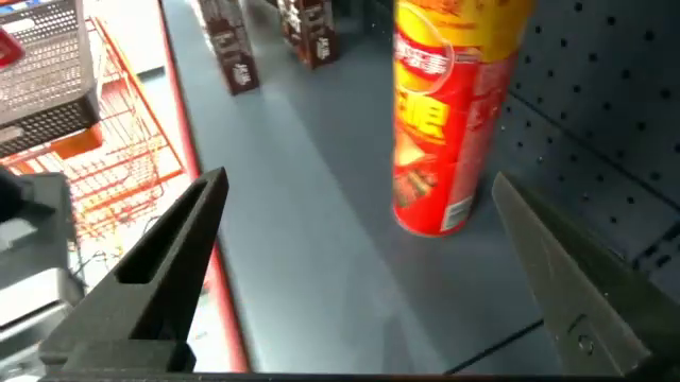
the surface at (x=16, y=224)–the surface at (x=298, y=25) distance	0.472 m
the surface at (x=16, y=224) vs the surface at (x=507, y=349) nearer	the surface at (x=507, y=349)
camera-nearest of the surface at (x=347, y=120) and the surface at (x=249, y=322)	the surface at (x=249, y=322)
